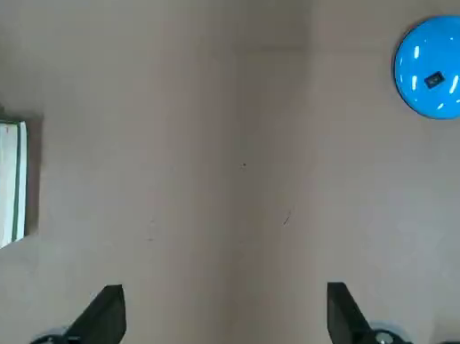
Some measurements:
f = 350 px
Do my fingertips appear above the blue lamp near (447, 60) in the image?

No.

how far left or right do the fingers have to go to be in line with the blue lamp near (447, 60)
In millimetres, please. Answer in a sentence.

To line the gripper up with the blue lamp near (447, 60), it needs to move 272 millimetres right.

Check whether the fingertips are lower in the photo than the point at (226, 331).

No.

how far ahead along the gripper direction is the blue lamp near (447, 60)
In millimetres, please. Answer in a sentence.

The remaining forward travel before the fingers are even with the blue lamp near (447, 60) is 320 millimetres.

